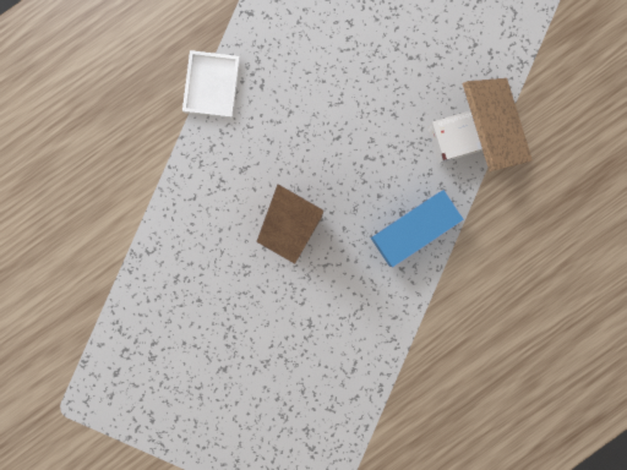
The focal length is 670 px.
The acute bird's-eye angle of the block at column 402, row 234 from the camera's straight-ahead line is 57 degrees.
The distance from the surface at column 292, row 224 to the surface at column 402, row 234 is 5 inches.
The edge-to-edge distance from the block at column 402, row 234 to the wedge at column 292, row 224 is 2 inches.
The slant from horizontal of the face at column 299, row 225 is 64 degrees.
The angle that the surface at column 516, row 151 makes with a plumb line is 48 degrees.
